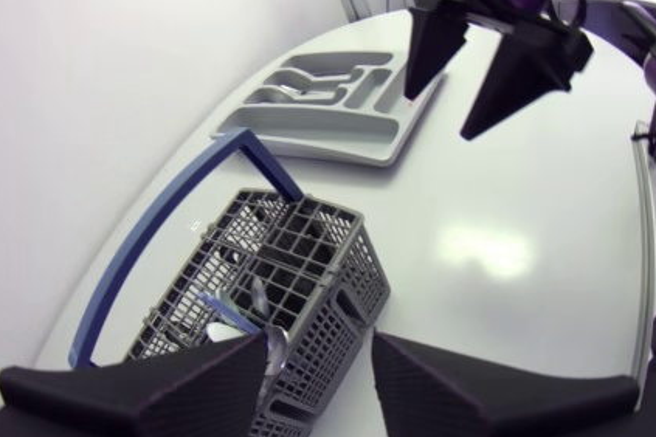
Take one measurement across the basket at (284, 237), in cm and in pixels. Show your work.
Real size ≈ 17.9 cm
Edge pixels: (189, 260), (353, 356)
Size in pixels = √((353 − 189)² + (356 − 260)²) = 190 px
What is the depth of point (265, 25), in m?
0.889
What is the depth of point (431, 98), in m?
0.515
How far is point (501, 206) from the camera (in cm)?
36.1
